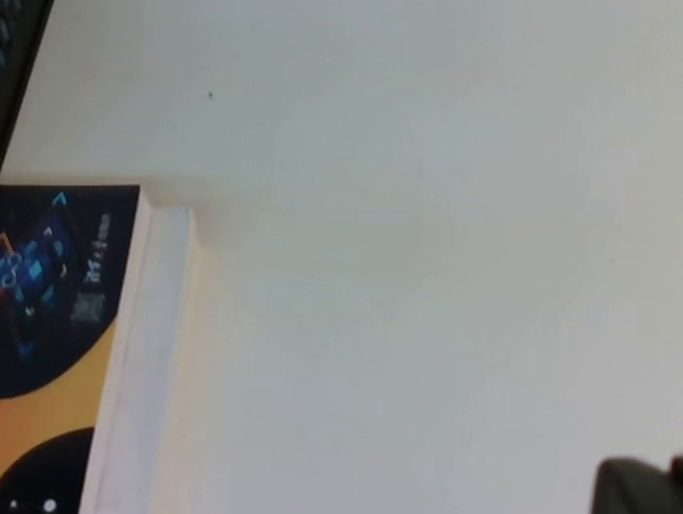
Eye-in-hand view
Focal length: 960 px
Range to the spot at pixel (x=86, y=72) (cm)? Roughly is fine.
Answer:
54 cm
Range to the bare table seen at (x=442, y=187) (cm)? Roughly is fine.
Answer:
49 cm
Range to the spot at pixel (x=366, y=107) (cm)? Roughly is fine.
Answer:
52 cm
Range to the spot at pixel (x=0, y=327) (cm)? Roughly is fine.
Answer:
41 cm
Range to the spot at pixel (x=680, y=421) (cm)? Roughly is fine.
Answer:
42 cm
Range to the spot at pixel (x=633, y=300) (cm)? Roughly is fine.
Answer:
45 cm
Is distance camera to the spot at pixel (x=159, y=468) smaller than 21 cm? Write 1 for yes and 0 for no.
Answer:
0
